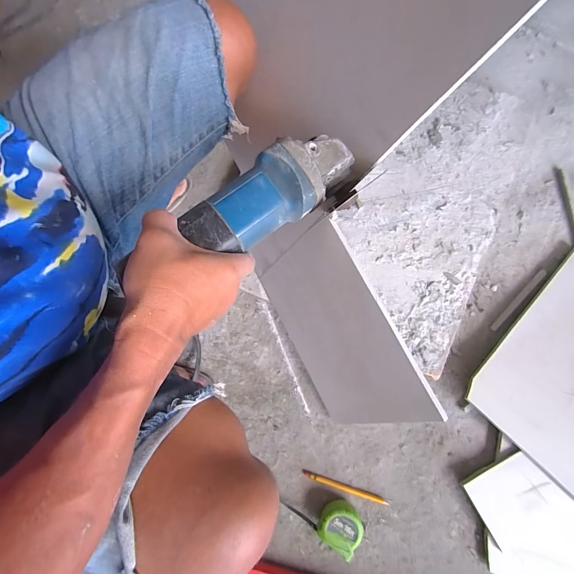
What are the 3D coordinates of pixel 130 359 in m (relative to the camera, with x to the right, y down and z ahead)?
(-0.108, 0.050, 0.210)

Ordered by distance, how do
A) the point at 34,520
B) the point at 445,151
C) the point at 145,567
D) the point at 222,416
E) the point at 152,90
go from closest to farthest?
the point at 34,520
the point at 145,567
the point at 222,416
the point at 152,90
the point at 445,151

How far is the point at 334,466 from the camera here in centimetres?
51.1

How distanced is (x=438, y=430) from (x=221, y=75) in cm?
61.8

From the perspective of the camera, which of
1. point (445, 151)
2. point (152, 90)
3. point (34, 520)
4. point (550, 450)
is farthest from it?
point (445, 151)

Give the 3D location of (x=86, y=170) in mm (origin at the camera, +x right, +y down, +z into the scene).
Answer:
(-227, -131, 342)

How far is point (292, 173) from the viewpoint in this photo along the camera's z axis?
284mm

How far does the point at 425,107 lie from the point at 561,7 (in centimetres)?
65.6

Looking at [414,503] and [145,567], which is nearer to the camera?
[145,567]

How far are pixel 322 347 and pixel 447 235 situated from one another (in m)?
0.32

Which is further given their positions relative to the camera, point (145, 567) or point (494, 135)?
point (494, 135)

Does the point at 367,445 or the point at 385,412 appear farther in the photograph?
the point at 367,445

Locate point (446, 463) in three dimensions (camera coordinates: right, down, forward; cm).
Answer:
(26.8, 29.8, 51.1)

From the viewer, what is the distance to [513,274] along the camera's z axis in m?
0.57

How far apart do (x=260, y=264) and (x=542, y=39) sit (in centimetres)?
77.7

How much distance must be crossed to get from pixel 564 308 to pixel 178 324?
2.105ft

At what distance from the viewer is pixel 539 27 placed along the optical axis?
636 millimetres

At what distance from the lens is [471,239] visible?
1.833 feet

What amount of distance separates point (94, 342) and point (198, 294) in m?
0.16

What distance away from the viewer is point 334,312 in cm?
44.4

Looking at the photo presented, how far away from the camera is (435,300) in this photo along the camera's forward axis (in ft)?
1.78

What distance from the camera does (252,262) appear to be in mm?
304

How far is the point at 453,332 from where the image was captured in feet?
1.75
